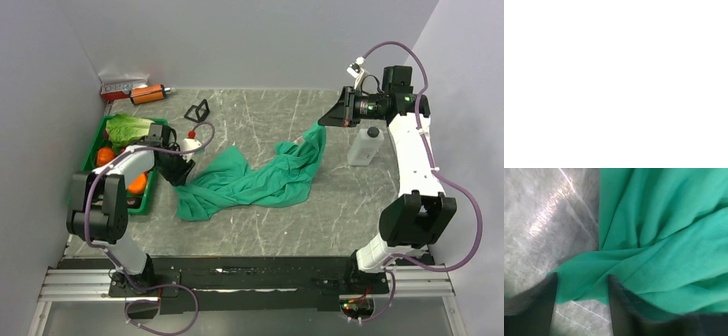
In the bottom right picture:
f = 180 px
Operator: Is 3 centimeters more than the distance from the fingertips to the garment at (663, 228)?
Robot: No.
